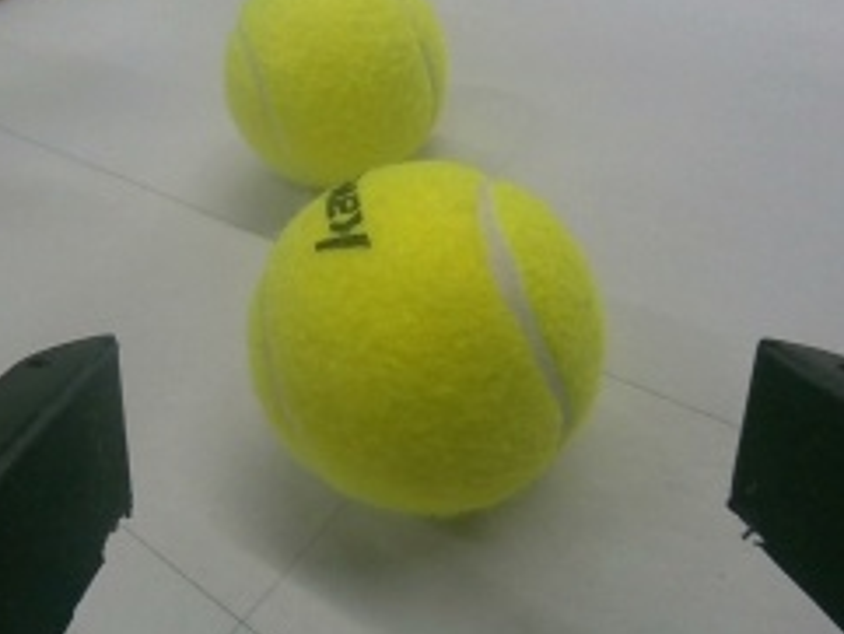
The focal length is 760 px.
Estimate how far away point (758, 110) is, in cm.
23.9
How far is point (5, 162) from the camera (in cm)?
29.4
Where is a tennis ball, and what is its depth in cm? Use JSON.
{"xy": [425, 317], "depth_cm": 11.8}
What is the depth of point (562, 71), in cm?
27.3
